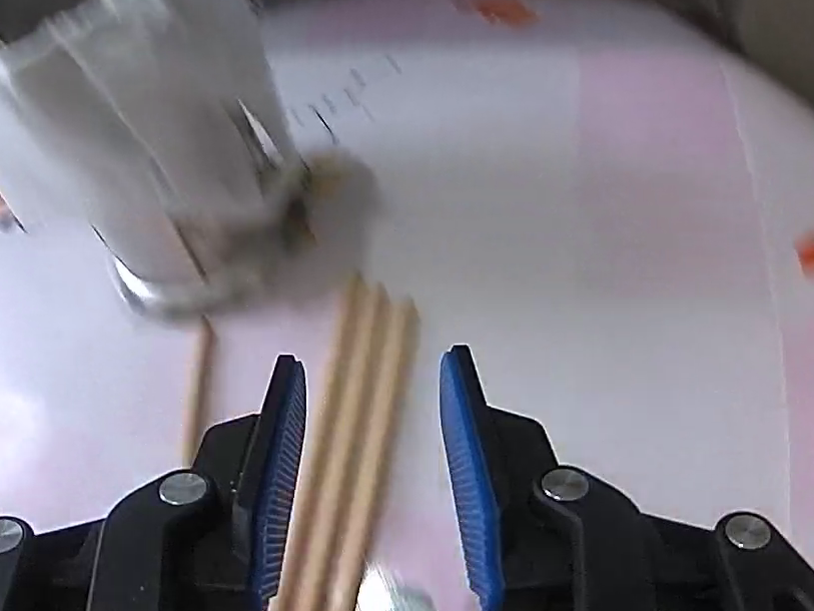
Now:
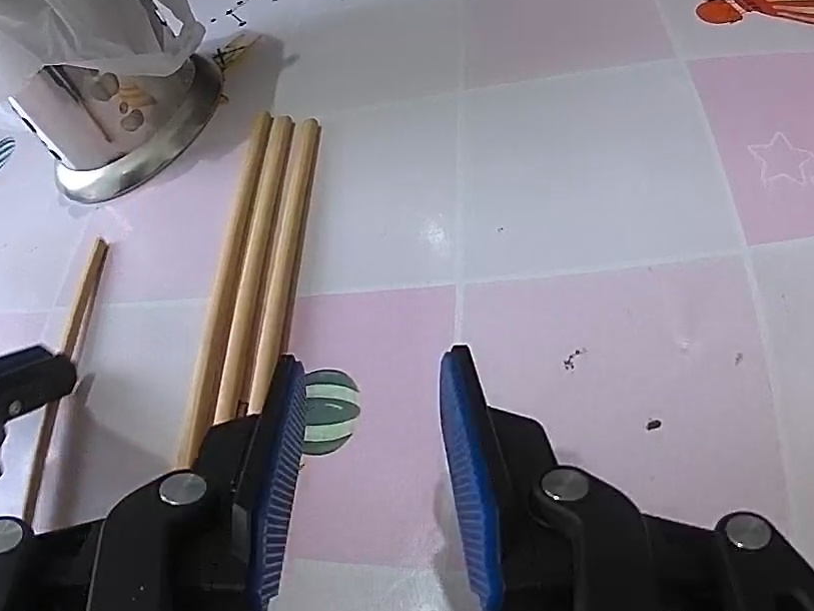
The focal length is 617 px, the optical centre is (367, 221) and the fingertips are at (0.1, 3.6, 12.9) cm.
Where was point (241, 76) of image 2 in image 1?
[331, 212]
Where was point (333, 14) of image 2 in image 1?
[434, 154]
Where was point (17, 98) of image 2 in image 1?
[90, 210]
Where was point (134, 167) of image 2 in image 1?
[213, 296]
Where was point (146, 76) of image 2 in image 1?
[242, 221]
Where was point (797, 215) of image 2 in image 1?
out of view
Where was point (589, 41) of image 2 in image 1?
[693, 265]
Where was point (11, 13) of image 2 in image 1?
[98, 146]
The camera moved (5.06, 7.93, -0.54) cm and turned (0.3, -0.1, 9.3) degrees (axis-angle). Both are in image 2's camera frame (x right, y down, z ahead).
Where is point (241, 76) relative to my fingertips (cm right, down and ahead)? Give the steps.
In image 1: (331, 212)
Lens distortion: small
With the camera's turn undone = (331, 212) rotated by (-0.3, 0.1, -9.3) degrees = (331, 221)
Parallax in y = 221 - 76 = 145 px
Pixels from centre = 221 - 221 = 0 px
Depth = (focal length * move down - pixels from centre * move ahead) / parallax = (617 * 7.93 - 0 * (-0.54)) / 145 = (4892.81 - 0) / 145 = 4892.81 / 145 = 33.7 cm
Right of the camera ≈ -7.1 cm
Down from the camera ≈ -8.2 cm
From the fingertips = (right, down, depth) - fingertips = (-7.1, -8.2, 33.7) - (0.1, 3.6, 12.9) = (-7.2, -11.8, 20.8) cm
Would closing now pinch that exact spot? no
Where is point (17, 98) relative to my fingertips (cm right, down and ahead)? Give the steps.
In image 1: (90, 210)
Lens distortion: too large to triangulate
Depth by eye ≈ 27.2 cm
Right of the camera ≈ -17.7 cm
Down from the camera ≈ -6.2 cm
From the fingertips = (right, down, depth) - fingertips = (-17.7, -6.2, 27.2) - (0.1, 3.6, 12.9) = (-17.8, -9.8, 14.3) cm
Would closing now pinch that exact spot? no
